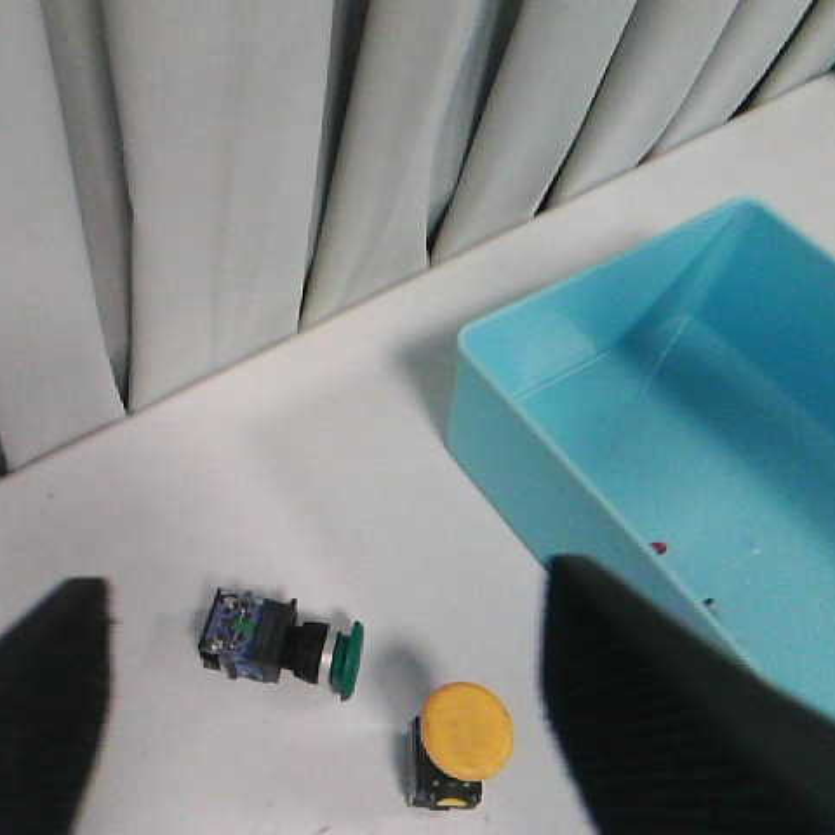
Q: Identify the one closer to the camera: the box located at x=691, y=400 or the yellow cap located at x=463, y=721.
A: yellow cap
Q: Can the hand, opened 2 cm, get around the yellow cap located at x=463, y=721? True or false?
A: False
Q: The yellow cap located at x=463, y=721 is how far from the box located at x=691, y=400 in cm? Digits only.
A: 28.8
